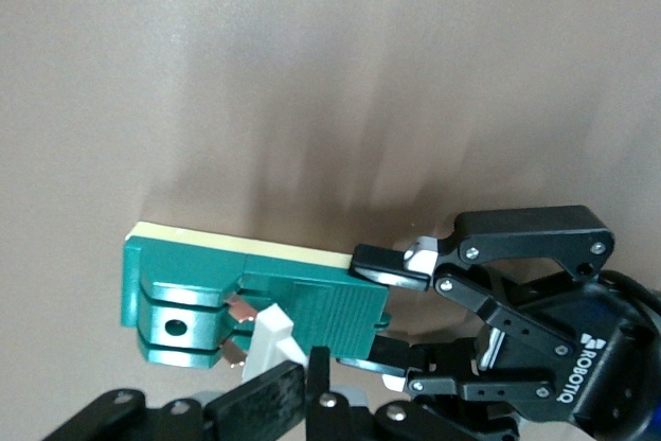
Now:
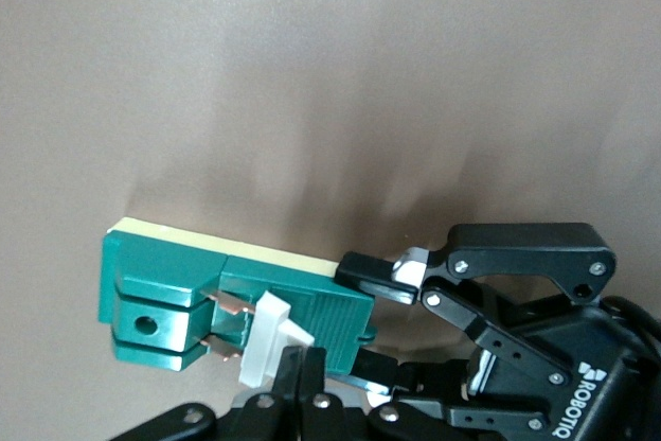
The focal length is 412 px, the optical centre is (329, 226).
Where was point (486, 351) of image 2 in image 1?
[496, 329]
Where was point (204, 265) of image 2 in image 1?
[226, 265]
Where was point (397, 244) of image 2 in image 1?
[406, 232]
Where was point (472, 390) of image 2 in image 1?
[483, 366]
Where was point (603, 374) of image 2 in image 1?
[602, 343]
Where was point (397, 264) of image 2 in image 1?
[409, 254]
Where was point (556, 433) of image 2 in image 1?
[560, 398]
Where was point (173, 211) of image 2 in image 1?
[187, 213]
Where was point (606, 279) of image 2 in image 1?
[605, 257]
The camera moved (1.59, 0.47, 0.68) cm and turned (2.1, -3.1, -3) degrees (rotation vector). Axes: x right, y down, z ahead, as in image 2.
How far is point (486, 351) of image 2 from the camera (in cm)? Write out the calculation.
In image 1: (496, 329)
Lens distortion: small
With the camera's turn undone = (496, 329) rotated by (-2.1, 3.1, 3) degrees = (518, 357)
Disparity in x = 518 - 486 = 32 px
Pixels from centre = 518 - 329 = 189 px
Depth = (focal length * move right - pixels from centre * move ahead) / disparity = (412 * 1.59 - 189 * 0.68) / 32 = (655.08 - 128.52) / 32 = 526.56 / 32 = 16.5 cm
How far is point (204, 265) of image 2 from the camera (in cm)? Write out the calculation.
In image 1: (226, 265)
Lens distortion: small
With the camera's turn undone = (226, 265) rotated by (-2.1, 3.1, 3) degrees = (247, 275)
Disparity in x = 247 - 204 = 43 px
Pixels from centre = 247 - 329 = -82 px
Depth = (focal length * move right - pixels from centre * move ahead) / disparity = (412 * 1.59 - (-82) * 0.68) / 43 = (655.08 - (-55.76)) / 43 = 710.84 / 43 = 16.5 cm
